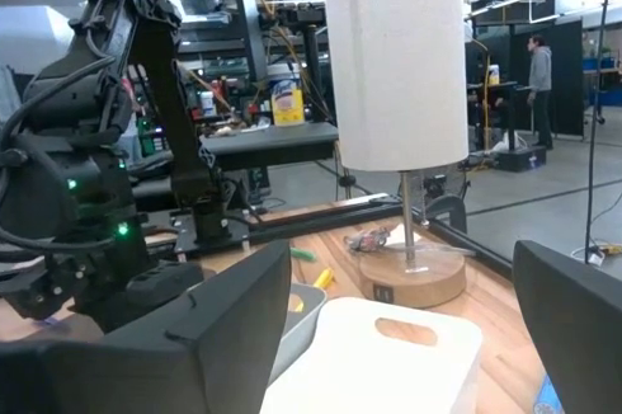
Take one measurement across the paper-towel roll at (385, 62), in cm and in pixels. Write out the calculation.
Real size ≈ 13.9 cm
Edges: (331, 65), (463, 58)
Apparent size = √((463 - 331)² + (65 - 58)²) = 132 px
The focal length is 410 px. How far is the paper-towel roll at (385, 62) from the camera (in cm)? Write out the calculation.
Depth = focal length × real size / apparent size = 410 × 13.9 / 132 = 43.2 cm
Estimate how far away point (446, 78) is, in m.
0.418
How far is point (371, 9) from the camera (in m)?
0.390
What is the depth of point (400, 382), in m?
0.310
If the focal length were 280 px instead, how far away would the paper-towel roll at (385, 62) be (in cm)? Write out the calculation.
Depth = focal length × real size / apparent size = 280 × 13.9 / 132 = 29.5 cm
